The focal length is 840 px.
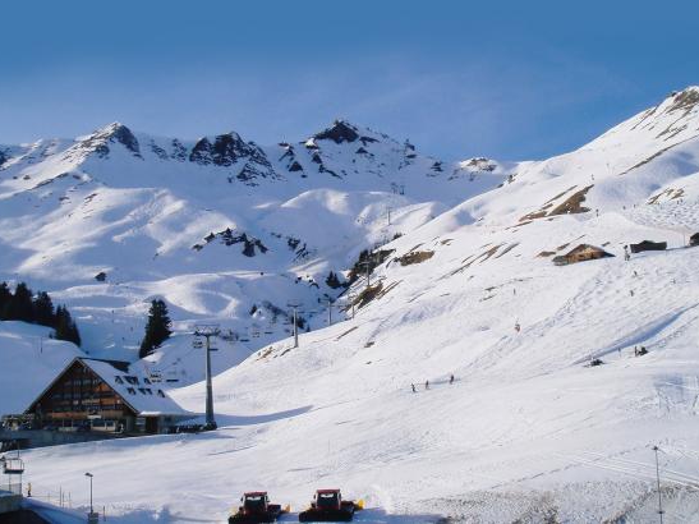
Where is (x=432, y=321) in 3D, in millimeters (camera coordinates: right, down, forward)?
(7422, 5311, 75122)

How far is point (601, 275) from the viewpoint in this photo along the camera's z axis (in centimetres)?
6825

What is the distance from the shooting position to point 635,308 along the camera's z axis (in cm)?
5770

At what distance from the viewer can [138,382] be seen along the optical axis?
2638 inches

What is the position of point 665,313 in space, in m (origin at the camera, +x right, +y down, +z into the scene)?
(20.74, 3.40, 54.96)

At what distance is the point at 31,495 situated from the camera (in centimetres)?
3472

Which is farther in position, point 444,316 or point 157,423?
point 444,316

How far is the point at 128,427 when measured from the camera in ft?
209

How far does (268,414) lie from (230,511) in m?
34.7

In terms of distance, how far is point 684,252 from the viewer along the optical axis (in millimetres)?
71655

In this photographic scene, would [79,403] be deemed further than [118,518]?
Yes

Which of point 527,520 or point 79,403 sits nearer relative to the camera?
point 527,520

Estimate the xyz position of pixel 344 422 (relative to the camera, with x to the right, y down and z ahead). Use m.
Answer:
(-0.27, 8.49, 44.58)

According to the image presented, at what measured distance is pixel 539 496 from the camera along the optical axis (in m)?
25.8

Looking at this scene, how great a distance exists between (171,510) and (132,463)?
15322 millimetres

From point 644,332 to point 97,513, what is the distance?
36.4m

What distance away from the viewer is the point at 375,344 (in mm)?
75095

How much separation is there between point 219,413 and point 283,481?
110 feet

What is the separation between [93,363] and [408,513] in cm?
4445

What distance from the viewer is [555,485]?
26.5m

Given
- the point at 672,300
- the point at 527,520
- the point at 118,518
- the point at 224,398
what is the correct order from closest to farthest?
the point at 527,520 → the point at 118,518 → the point at 672,300 → the point at 224,398

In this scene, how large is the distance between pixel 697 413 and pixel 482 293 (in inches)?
1830

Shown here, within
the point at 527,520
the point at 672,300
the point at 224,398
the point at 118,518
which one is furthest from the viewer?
the point at 224,398
